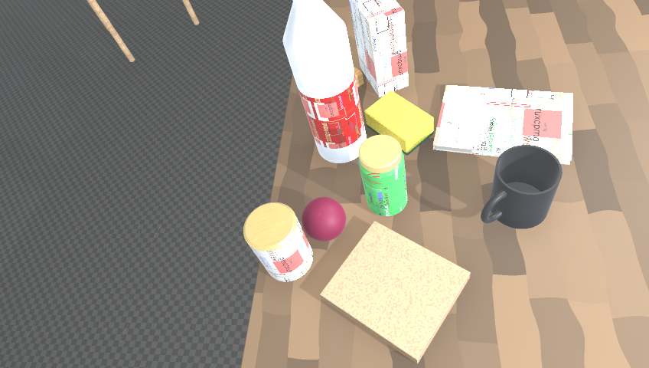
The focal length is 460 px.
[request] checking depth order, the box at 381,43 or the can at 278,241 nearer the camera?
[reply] can
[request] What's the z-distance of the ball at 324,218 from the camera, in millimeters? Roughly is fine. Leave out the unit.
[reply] 655
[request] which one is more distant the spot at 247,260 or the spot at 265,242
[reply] spot at 247,260
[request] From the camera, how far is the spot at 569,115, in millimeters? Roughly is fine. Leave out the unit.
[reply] 734
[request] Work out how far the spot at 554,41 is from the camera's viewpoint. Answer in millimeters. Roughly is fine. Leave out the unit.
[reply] 849
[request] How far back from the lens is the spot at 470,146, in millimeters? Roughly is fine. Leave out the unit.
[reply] 738
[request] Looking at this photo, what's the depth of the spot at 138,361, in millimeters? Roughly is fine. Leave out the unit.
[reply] 1415
